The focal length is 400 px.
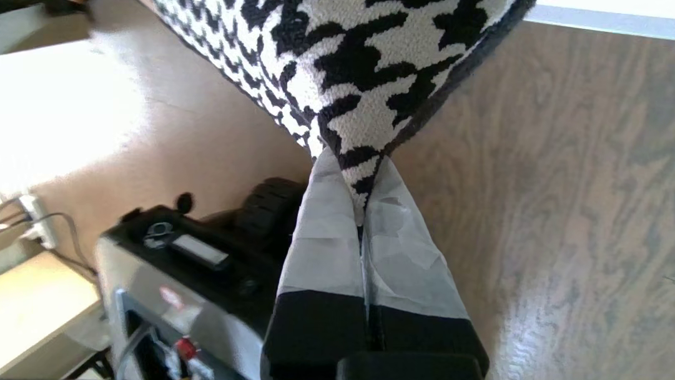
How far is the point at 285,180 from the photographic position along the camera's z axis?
572 millimetres

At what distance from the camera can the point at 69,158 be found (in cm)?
96.3

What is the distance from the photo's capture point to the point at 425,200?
498mm

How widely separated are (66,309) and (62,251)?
206 mm

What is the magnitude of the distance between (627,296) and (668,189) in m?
0.127

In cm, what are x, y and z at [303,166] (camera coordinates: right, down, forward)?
(-5.0, -3.4, 57.5)

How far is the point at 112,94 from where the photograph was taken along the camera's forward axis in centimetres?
73.2

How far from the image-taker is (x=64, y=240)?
51.71 inches

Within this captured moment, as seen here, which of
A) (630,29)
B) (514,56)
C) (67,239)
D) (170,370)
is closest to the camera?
(630,29)

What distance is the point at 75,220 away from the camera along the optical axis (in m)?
1.150

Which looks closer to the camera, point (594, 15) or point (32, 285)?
point (594, 15)

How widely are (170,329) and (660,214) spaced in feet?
1.741

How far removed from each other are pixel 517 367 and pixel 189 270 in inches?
17.26

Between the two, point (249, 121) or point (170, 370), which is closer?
point (249, 121)

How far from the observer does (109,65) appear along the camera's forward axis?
27.24 inches

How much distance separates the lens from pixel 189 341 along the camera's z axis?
462 millimetres

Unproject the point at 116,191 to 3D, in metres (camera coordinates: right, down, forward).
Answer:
(-0.516, 0.004, 0.908)

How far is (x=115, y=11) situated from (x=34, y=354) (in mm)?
1287

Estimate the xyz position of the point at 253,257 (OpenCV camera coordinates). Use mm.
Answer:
(-92, 74, 440)

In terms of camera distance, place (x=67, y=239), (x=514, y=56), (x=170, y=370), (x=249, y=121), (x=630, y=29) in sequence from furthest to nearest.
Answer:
1. (x=67, y=239)
2. (x=170, y=370)
3. (x=249, y=121)
4. (x=514, y=56)
5. (x=630, y=29)

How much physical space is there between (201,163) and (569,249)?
549 millimetres

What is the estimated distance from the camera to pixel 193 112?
25.02 inches

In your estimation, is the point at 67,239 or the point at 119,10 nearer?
the point at 119,10
